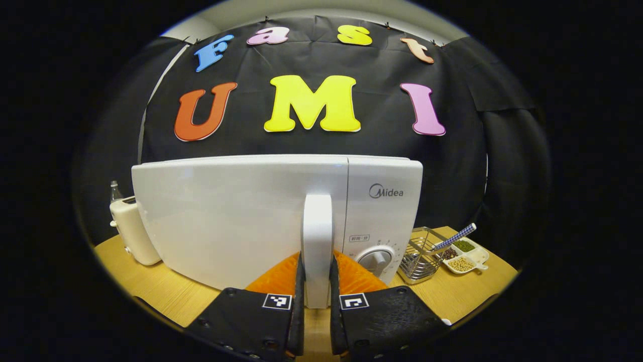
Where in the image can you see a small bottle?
[115, 191]

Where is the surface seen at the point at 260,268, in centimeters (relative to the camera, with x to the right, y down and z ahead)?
(-6.7, 10.9, 14.9)

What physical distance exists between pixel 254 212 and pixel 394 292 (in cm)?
13.2

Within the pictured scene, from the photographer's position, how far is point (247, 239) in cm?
14.2

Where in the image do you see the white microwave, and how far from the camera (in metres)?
(241, 221), 0.138 metres

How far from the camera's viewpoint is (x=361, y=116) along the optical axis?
1.767 ft

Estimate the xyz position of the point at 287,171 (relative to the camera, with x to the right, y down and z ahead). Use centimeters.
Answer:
(-2.7, -1.1, 13.1)

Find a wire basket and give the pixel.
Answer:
[422,254]

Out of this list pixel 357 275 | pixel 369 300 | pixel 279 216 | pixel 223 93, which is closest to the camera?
pixel 369 300

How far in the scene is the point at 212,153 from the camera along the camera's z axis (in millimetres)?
494

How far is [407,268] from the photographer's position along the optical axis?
0.246 metres

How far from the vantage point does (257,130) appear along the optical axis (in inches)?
20.32

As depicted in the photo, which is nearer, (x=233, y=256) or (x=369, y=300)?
(x=369, y=300)

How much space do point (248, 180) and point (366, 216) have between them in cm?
11.4

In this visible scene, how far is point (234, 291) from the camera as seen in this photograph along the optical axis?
0.211ft

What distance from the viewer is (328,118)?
533 mm

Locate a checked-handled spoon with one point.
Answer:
(455, 238)

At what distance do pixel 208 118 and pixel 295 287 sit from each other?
27.28 inches

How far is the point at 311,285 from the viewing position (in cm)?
11.1

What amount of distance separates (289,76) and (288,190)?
0.629 meters

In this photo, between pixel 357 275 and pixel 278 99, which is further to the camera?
pixel 278 99

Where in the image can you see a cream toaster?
[131,231]
